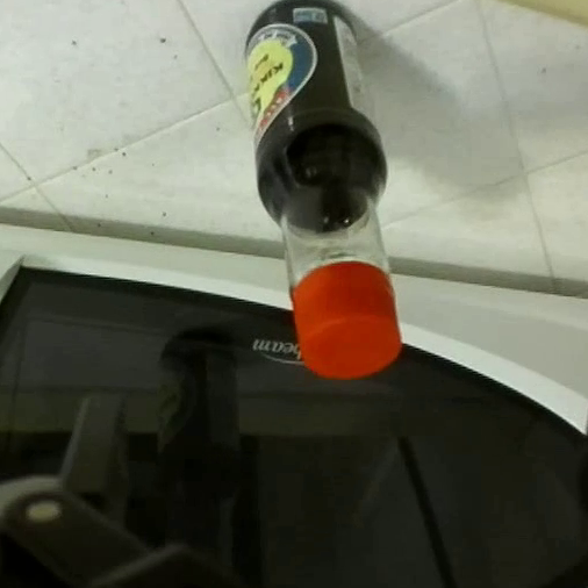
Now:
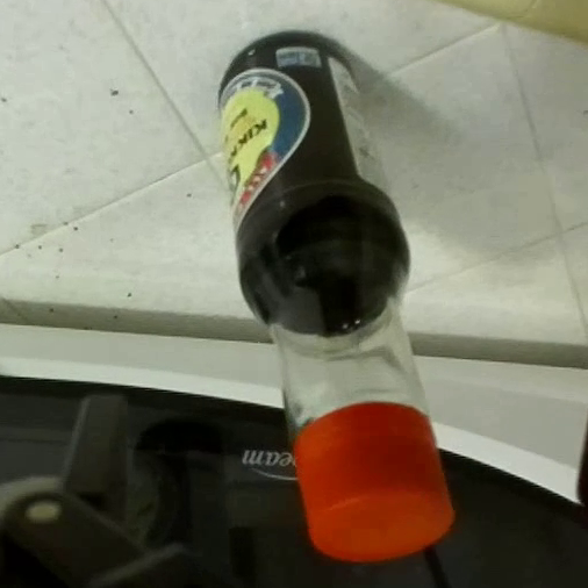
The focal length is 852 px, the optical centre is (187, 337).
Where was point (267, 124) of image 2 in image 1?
[283, 66]
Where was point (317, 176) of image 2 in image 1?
[319, 105]
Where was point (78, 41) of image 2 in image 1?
out of view
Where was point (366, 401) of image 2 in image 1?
[344, 261]
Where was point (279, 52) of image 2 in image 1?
[295, 11]
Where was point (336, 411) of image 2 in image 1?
[322, 266]
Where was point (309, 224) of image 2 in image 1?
[311, 141]
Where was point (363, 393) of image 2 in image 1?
[343, 258]
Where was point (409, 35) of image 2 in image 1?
[400, 1]
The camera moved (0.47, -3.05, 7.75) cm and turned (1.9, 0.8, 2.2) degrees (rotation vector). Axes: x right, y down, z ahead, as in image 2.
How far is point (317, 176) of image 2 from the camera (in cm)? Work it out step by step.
Same point in image 1: (319, 105)
Lens distortion: small
With the camera's turn undone = (319, 105) rotated by (-1.9, -0.8, -2.2) degrees = (297, 131)
Disparity in y = 131 - 176 = -45 px
Pixels from centre = 131 - 337 = -206 px
Depth = (focal length * move down - pixels from centre * move ahead) / disparity = (852 * (-3.05) - (-206) * 7.75) / (-45) = (-2598.6 - (-1596.5)) / (-45) = -1002.1 / (-45) = 22.3 cm
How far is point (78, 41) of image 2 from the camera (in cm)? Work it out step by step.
Same point in image 1: out of view, so can't triangulate
Depth by eye ~ 27.7 cm
